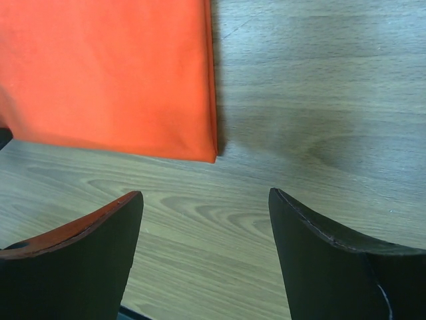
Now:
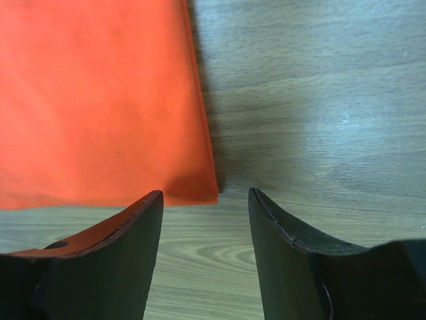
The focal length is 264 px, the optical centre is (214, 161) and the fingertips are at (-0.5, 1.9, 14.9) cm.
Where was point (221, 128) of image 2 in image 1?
[226, 98]
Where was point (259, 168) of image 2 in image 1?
[252, 136]
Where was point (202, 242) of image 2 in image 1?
[200, 200]
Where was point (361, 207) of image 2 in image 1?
[336, 184]
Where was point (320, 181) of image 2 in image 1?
[303, 154]
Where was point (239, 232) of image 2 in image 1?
[232, 194]
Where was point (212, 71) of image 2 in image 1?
[224, 50]
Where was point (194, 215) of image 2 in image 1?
[197, 173]
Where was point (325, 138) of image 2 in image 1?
[310, 115]
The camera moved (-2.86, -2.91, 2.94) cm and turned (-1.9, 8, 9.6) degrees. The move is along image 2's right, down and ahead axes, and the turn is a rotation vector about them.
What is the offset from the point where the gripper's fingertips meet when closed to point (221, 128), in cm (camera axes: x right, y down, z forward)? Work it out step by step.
Match in image 1: (226, 98)
Lens distortion: small
Corrected for the turn = (226, 98) rotated by (1.9, -8, -9.6) degrees = (178, 90)
Disparity in x = 178 - 221 = -43 px
Pixels from centre = 178 - 214 = -36 px
Depth = (focal length * move right - pixels from centre * move ahead) / disparity = (264 * (-2.86) - (-36) * 2.94) / (-43) = (-755.04 - (-105.84)) / (-43) = -649.2 / (-43) = 15.1 cm
Right of the camera = (x - centre x) * depth / focal length = (221 - 214) * 15.1 / 264 = 0.4 cm
Down from the camera = (y - centre y) * depth / focal length = (128 - 161) * 15.1 / 264 = -1.9 cm
Offset = (right, down, depth) - fingertips = (0.4, -1.9, 15.1) - (-0.5, 1.9, 14.9) = (0.9, -3.8, 0.2) cm
Between the fingers? no
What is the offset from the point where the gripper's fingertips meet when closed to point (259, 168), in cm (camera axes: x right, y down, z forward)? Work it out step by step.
Match in image 1: (252, 136)
Lens distortion: small
Corrected for the turn = (252, 136) rotated by (1.9, -8, -9.6) degrees = (210, 125)
Disparity in x = 210 - 259 = -49 px
Pixels from centre = 210 - 214 = -4 px
Depth = (focal length * move right - pixels from centre * move ahead) / disparity = (264 * (-2.86) - (-4) * 2.94) / (-49) = (-755.04 - (-11.76)) / (-49) = -743.28 / (-49) = 15.2 cm
Right of the camera = (x - centre x) * depth / focal length = (259 - 214) * 15.2 / 264 = 2.6 cm
Down from the camera = (y - centre y) * depth / focal length = (168 - 161) * 15.2 / 264 = 0.4 cm
Offset = (right, down, depth) - fingertips = (2.6, 0.4, 15.2) - (-0.5, 1.9, 14.9) = (3.1, -1.5, 0.3) cm
Between the fingers? maybe
